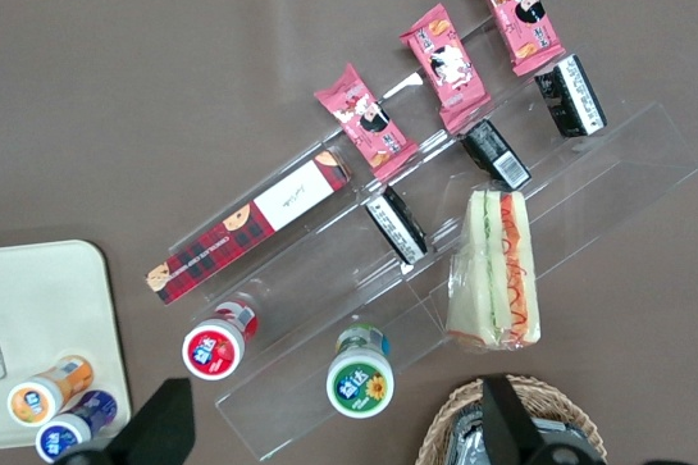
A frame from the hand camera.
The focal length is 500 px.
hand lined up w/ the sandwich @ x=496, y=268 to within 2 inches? No
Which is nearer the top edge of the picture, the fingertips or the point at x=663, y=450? The fingertips are closer to the top edge than the point at x=663, y=450.
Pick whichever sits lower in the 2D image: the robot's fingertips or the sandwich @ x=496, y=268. The robot's fingertips are lower in the 2D image.
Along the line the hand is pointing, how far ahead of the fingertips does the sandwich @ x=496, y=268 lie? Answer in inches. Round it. Roughly 10 inches.
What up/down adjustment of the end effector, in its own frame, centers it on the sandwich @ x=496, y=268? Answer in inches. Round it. Down: 1 inch.
